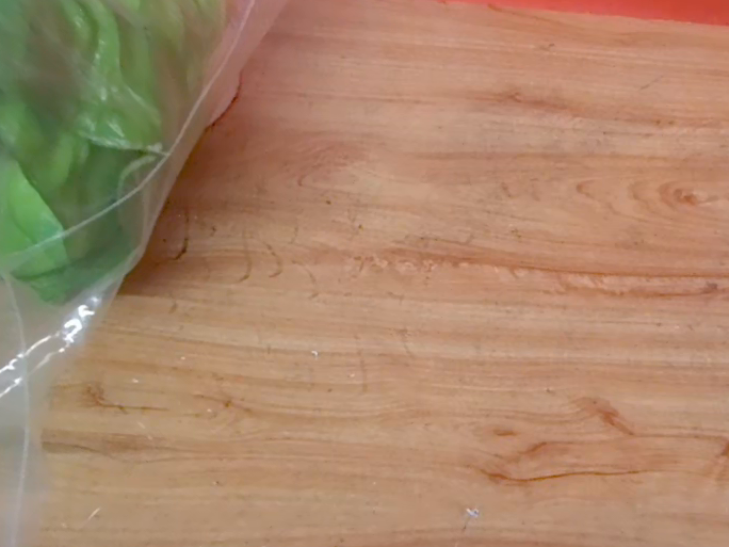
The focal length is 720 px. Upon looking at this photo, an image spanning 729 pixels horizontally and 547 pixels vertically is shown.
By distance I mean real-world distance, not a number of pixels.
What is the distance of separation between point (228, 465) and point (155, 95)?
0.104m

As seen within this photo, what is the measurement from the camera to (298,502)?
0.201m

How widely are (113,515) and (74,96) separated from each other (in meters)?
0.109

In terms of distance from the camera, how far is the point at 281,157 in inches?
12.30

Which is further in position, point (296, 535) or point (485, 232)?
point (485, 232)

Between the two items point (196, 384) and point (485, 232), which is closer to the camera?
point (196, 384)

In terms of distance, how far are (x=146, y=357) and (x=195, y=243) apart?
0.052 m

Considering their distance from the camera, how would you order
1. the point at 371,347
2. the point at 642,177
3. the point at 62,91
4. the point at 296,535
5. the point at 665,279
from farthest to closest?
the point at 642,177
the point at 665,279
the point at 371,347
the point at 62,91
the point at 296,535

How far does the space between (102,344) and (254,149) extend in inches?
4.30

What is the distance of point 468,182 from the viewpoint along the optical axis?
30.5cm

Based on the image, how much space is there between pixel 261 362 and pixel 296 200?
78 mm

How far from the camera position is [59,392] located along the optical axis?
0.226 metres

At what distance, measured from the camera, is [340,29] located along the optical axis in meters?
0.389

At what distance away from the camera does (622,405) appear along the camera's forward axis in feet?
0.741

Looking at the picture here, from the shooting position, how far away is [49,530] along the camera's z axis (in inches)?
7.75

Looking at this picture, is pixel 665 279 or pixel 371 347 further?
pixel 665 279

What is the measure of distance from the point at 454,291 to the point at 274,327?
0.065 meters

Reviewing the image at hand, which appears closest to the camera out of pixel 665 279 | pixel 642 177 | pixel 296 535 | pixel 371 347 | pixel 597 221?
pixel 296 535

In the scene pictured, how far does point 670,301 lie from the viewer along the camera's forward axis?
0.260 metres

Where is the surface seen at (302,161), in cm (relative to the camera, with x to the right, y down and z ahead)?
(-2.3, -4.2, 31.0)

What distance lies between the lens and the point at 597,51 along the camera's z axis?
0.384 meters

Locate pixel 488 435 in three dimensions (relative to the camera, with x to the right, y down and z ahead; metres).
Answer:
(0.040, 0.048, 0.218)

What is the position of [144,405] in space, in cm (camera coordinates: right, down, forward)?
(-6.4, 3.8, 22.3)
